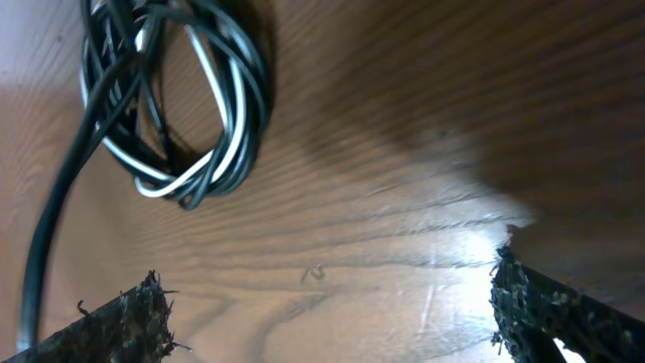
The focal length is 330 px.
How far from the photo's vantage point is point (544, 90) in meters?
0.08

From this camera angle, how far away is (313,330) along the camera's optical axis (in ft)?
0.53

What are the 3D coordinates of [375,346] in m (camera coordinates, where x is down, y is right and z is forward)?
(0.072, 0.024, 0.140)

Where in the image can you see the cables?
[191,182]

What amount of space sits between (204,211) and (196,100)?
6.5cm

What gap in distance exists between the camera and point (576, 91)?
8.0 centimetres

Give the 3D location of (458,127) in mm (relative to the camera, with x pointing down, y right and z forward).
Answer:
(-16, 42, 99)

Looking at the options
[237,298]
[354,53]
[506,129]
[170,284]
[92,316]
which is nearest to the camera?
[92,316]

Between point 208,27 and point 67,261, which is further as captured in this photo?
point 67,261

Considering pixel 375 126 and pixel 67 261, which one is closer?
pixel 375 126

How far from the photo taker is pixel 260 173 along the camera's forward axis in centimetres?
15.7

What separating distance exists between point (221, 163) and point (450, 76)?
0.326ft

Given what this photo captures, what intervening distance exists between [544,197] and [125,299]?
0.369 ft

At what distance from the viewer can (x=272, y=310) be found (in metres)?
0.18

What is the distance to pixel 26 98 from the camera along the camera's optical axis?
0.35 metres

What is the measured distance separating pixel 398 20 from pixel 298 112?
0.05m

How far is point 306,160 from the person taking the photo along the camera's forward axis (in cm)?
13.7

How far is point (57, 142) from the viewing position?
327 millimetres
